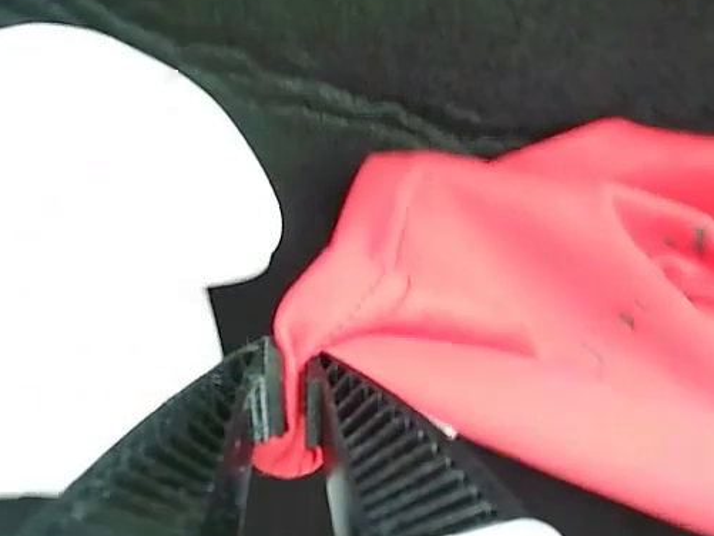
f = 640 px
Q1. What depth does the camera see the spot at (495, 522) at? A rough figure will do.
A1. Approx. 8 centimeters

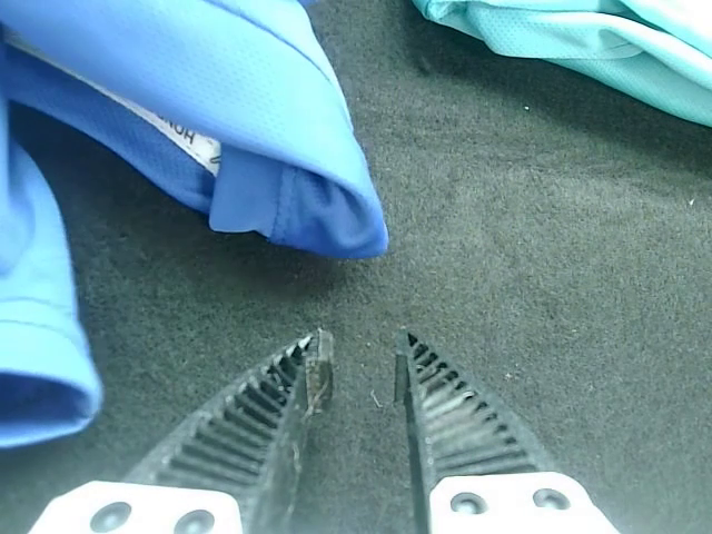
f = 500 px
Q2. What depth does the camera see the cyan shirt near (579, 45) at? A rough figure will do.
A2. Approx. 17 centimeters

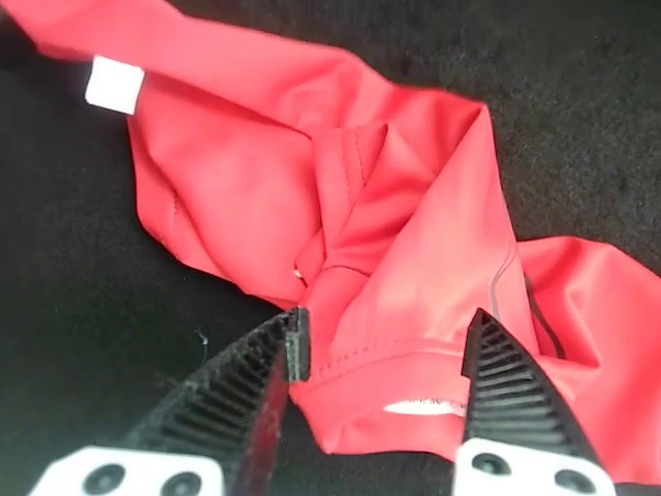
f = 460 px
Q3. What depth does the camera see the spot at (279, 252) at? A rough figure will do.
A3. Approx. 18 centimeters

